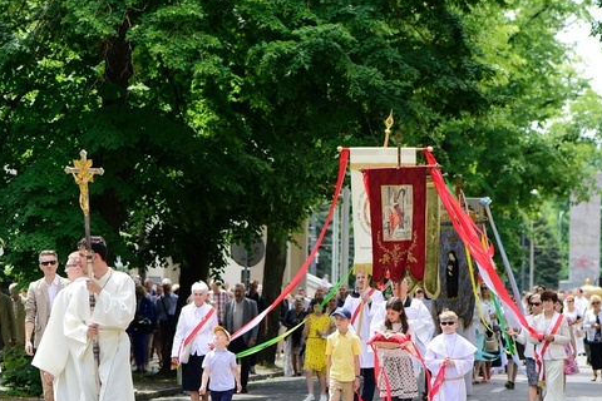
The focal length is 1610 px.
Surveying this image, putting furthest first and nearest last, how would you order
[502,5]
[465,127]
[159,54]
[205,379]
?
1. [465,127]
2. [502,5]
3. [159,54]
4. [205,379]

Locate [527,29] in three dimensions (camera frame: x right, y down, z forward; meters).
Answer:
(6.63, -5.02, 47.02)

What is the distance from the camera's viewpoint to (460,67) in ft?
91.3

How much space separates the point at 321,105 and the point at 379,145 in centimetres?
118

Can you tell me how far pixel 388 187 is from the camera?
25104mm

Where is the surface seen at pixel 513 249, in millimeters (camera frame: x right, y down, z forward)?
(6758, 1574, 50941)

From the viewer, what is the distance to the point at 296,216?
32.2m

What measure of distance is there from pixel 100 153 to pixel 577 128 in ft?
88.4

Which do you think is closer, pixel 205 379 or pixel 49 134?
pixel 205 379

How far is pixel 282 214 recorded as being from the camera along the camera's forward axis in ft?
104

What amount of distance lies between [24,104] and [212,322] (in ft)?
23.4

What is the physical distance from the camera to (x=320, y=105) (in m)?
26.5

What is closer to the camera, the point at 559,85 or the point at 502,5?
the point at 502,5

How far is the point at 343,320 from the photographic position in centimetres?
1896

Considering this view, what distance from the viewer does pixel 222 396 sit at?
1867 cm

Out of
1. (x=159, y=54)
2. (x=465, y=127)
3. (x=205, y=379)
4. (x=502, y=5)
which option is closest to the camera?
(x=205, y=379)

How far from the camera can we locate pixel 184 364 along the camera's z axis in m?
21.9

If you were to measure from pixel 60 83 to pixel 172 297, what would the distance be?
8858mm

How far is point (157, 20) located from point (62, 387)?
10958 mm

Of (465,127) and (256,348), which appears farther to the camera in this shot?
(465,127)

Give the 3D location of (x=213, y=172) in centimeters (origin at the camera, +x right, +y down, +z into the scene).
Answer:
(-148, -48, 2731)

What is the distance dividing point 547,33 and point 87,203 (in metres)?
36.6

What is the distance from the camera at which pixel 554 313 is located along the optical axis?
74.9 ft
